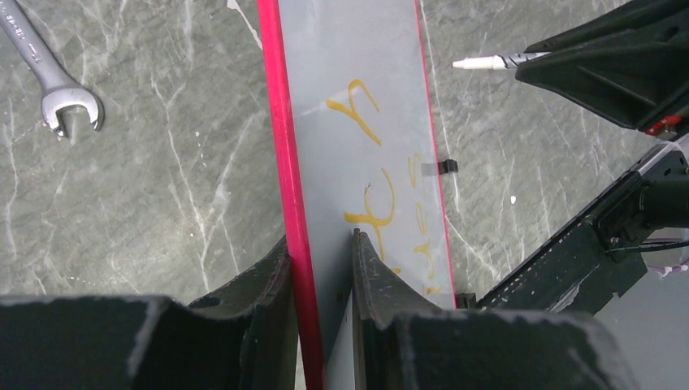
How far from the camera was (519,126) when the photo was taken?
1.440 ft

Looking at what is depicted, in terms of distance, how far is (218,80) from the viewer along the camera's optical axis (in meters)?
0.337

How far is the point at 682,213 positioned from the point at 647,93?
348mm

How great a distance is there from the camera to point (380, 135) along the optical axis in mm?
190

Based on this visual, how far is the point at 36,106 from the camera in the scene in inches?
11.58

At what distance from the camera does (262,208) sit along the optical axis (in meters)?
0.345

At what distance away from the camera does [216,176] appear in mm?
334

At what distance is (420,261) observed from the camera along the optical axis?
9.90 inches

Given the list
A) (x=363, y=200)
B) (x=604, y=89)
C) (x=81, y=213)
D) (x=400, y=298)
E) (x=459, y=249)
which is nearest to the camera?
(x=400, y=298)

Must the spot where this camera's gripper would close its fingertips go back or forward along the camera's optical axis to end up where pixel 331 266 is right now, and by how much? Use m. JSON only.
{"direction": "back", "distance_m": 0.023}

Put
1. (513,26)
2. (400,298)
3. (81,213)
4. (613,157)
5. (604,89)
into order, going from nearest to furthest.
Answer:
1. (400,298)
2. (604,89)
3. (81,213)
4. (513,26)
5. (613,157)

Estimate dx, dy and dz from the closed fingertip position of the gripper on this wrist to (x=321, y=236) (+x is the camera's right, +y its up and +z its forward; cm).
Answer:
(-0.2, 0.4, -2.8)

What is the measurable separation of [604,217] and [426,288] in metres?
0.350

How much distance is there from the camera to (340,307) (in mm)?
130

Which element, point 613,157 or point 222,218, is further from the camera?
point 613,157

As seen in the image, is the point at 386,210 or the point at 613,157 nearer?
the point at 386,210

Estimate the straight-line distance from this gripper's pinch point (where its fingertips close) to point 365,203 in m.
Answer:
0.026

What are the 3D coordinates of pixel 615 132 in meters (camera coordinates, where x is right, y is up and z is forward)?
(0.382, 0.091, 0.486)

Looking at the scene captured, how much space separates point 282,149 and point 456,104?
1.155ft

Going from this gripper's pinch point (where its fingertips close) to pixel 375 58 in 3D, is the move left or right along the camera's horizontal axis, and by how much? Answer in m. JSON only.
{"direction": "right", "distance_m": 0.024}

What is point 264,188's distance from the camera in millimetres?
347

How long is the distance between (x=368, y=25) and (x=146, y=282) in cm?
28.4

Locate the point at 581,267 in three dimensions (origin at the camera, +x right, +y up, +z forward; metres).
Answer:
(0.313, -0.093, 0.457)

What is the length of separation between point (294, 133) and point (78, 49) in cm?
31.1

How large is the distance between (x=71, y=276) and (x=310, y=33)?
12.07 inches

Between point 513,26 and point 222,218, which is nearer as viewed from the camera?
point 222,218

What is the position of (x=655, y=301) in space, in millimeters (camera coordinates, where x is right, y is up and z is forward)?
(444, -149, 494)
